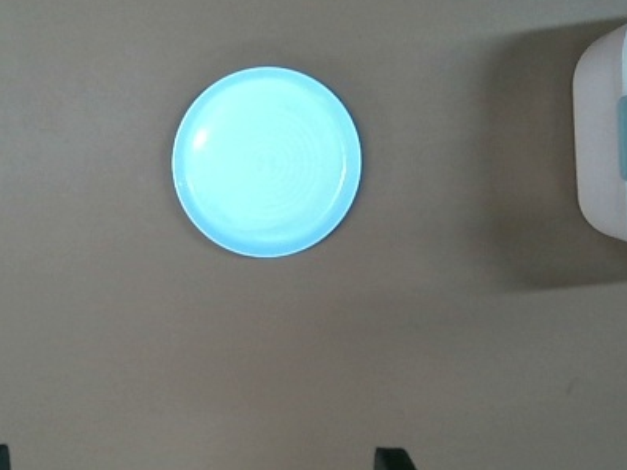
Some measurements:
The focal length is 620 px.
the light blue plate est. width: 18.6 cm
